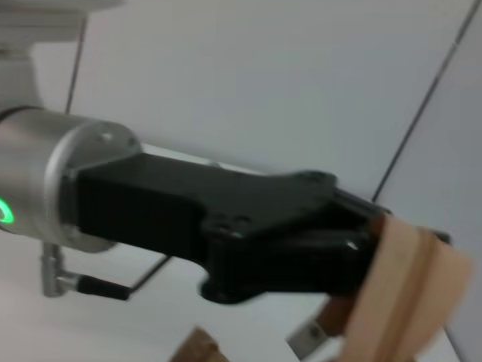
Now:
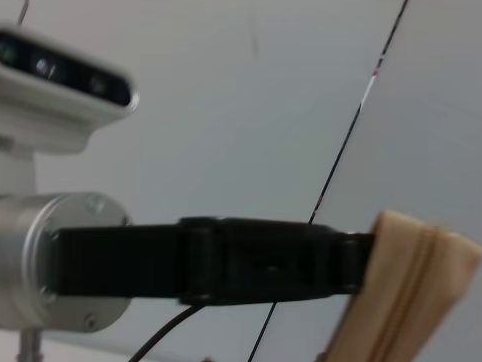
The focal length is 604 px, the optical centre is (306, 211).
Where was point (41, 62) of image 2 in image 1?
moved
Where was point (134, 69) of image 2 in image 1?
out of view
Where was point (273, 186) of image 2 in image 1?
[411, 1]
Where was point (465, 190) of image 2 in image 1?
out of view
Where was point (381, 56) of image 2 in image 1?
out of view
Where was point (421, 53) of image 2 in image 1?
out of view
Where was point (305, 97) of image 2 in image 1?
out of view
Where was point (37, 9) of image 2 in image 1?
out of view
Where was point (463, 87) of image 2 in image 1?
out of view
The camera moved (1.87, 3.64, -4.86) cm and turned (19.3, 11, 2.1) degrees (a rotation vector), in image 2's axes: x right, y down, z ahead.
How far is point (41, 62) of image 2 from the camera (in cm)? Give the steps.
Same point in image 1: it moved, so can't triangulate
Depth by eye: about 21.0 cm
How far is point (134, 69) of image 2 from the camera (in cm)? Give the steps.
Same point in image 1: out of view, so can't triangulate
Depth by eye: about 68.3 cm
